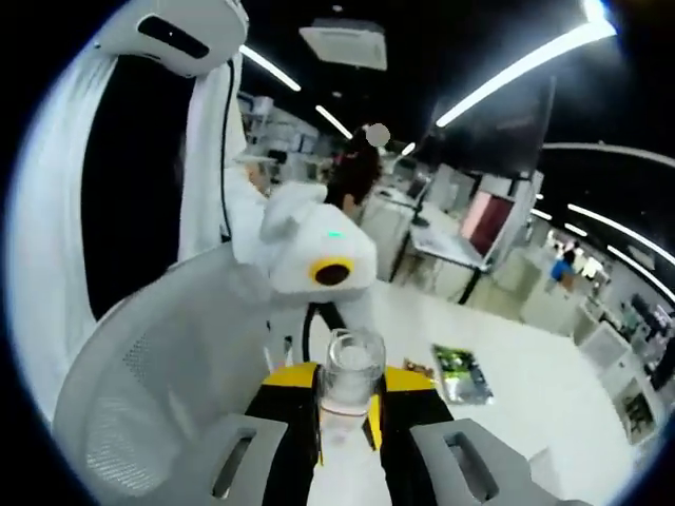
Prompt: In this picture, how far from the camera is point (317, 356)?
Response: Looking through the camera, point (317, 356) is about 34.5 cm away.

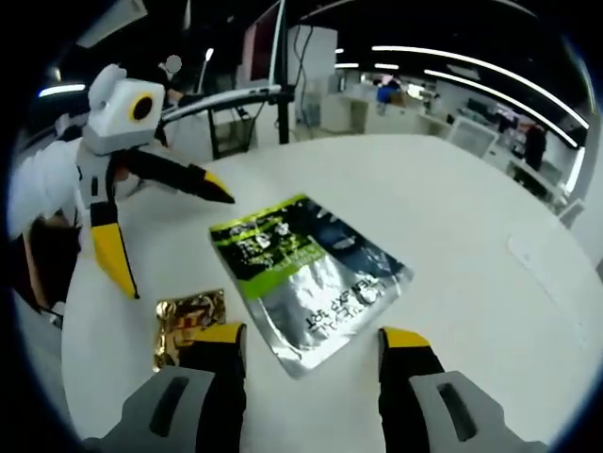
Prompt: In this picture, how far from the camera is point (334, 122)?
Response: Looking through the camera, point (334, 122) is about 292.2 cm away.

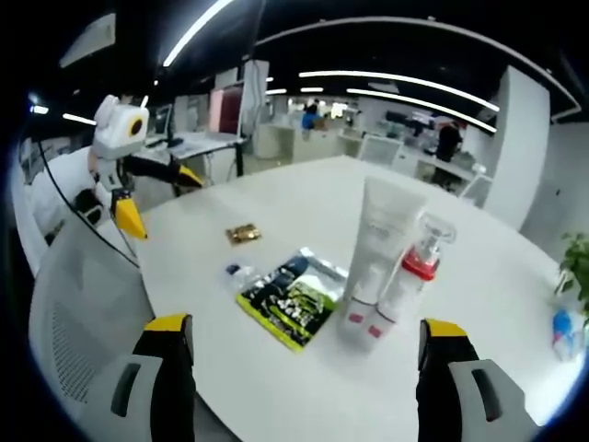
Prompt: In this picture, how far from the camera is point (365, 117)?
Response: Looking through the camera, point (365, 117) is about 371.9 cm away.

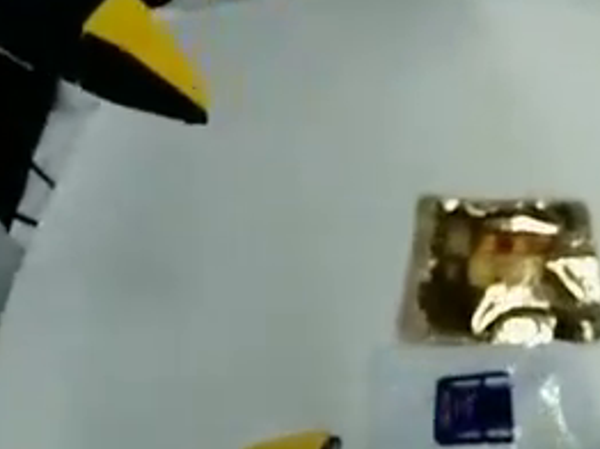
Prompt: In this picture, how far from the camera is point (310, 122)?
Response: Looking through the camera, point (310, 122) is about 23.6 cm away.

